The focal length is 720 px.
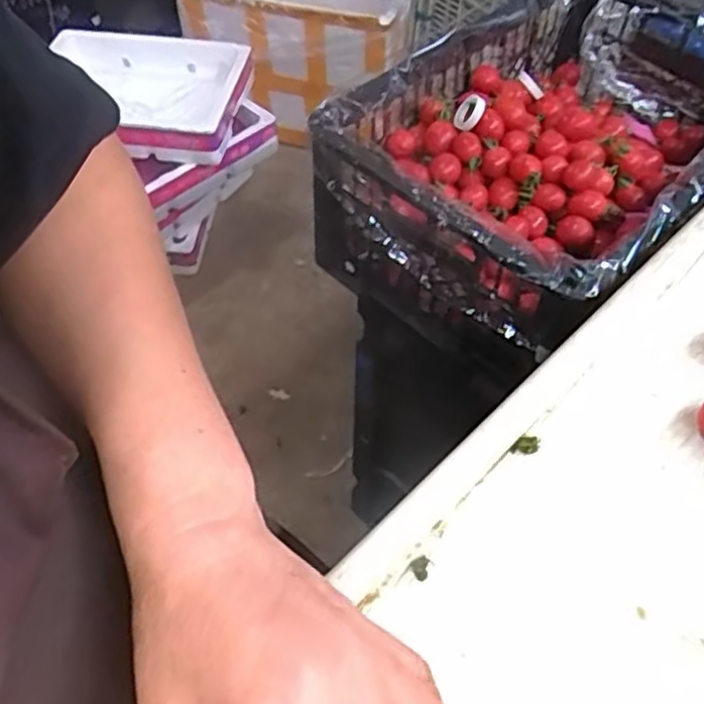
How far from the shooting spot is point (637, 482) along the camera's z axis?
41.4 cm

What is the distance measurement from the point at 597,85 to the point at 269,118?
0.663 meters

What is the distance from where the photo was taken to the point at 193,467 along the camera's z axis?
0.966 feet

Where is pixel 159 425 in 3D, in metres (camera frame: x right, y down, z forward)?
(-0.079, 0.029, 0.299)

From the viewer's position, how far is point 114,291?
0.324 metres

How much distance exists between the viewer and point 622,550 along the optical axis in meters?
0.392

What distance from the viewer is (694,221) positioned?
1.672ft

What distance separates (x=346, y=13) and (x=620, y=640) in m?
1.367

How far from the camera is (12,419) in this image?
205 mm

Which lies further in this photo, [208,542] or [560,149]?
[560,149]

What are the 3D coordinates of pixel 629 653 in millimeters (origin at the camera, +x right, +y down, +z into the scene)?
(135, 145, 366)

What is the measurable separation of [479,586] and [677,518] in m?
0.116

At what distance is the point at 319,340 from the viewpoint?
138.2 cm

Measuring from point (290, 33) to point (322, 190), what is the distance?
975mm

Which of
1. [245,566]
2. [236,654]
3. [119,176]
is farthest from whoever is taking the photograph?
[119,176]

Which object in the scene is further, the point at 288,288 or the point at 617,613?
the point at 288,288

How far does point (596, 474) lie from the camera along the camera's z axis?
418 millimetres

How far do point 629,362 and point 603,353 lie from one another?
0.055ft

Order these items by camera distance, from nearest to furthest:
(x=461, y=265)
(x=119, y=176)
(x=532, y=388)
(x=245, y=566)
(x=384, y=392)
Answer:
(x=245, y=566)
(x=119, y=176)
(x=532, y=388)
(x=461, y=265)
(x=384, y=392)

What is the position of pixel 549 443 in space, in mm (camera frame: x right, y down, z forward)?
(115, 53, 429)

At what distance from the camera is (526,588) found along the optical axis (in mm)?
384

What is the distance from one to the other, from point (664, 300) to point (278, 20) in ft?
4.112
